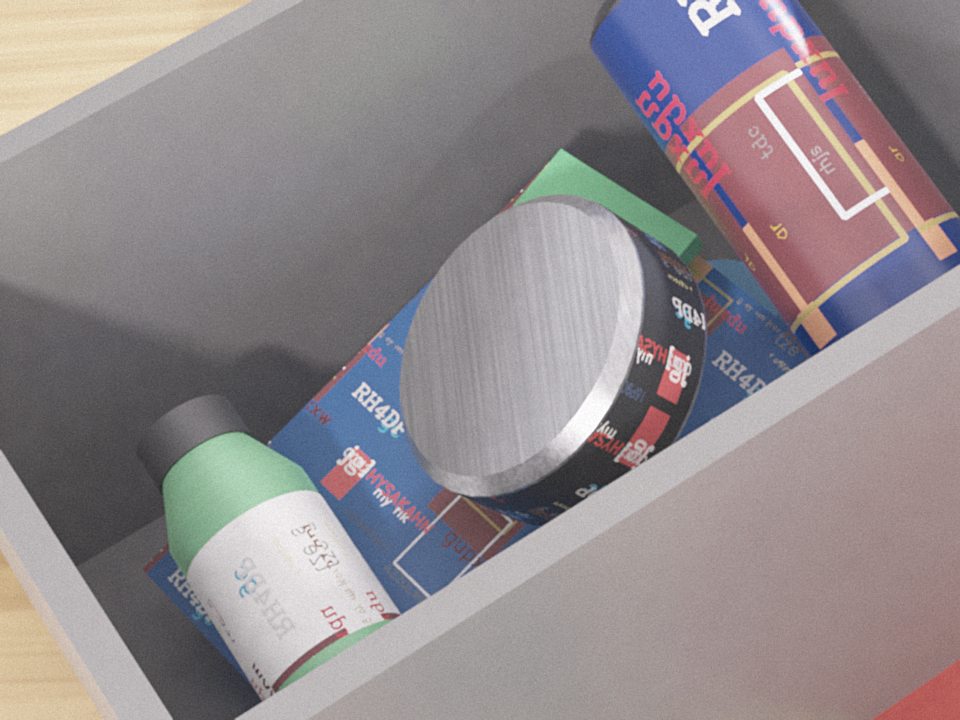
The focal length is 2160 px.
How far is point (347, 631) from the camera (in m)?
0.557
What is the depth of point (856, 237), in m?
0.553
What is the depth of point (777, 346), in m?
0.605
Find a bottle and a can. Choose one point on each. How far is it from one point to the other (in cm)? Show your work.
Bottle: pixel (259, 546), depth ≈ 56.8 cm
Can: pixel (551, 358), depth ≈ 55.1 cm
Offset in the image plane ≈ 9.1 cm
Depth offset = 56.8 - 55.1 = 1.7 cm
Straight-line distance = sqrt(offset in the image plane^2 + depth offset^2) = sqrt(9.1^2 + 1.7^2) = 9.3 cm
